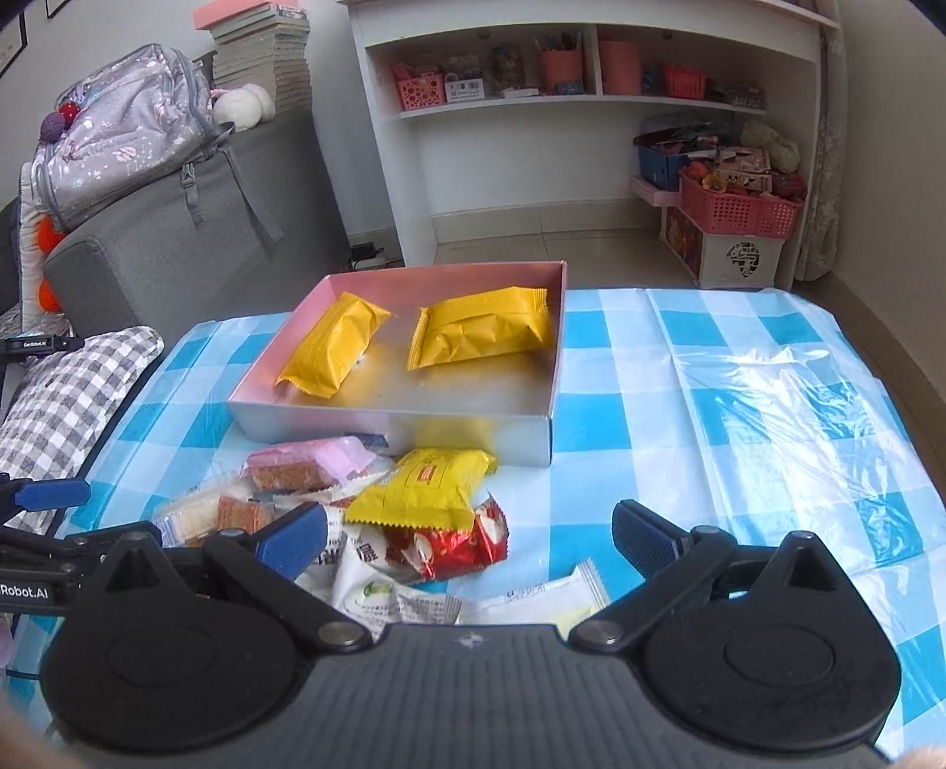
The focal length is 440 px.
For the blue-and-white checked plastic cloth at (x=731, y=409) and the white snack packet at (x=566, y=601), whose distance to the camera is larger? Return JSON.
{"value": "blue-and-white checked plastic cloth"}
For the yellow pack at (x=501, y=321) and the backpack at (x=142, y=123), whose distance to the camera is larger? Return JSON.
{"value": "backpack"}
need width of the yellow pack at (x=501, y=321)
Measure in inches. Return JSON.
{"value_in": 2.0}
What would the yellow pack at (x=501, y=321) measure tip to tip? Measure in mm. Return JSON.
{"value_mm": 113}
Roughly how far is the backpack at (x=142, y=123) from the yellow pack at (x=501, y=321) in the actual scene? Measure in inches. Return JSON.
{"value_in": 25.1}
